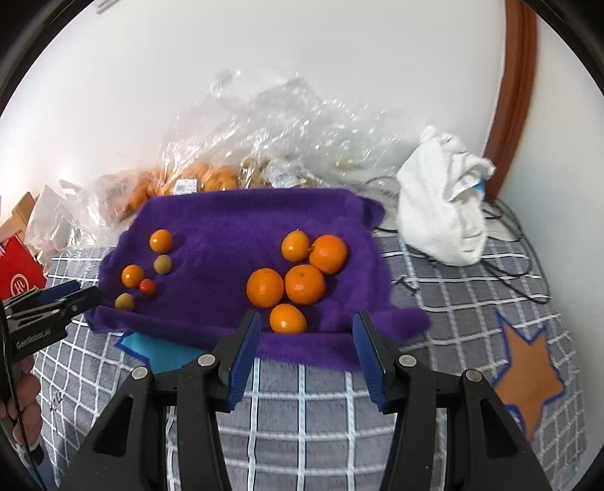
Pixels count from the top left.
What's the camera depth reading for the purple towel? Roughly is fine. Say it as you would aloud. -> Thirty centimetres.
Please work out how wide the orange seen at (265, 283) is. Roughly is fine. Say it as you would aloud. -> Four centimetres.
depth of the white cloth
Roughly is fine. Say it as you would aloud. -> Twenty-three centimetres.
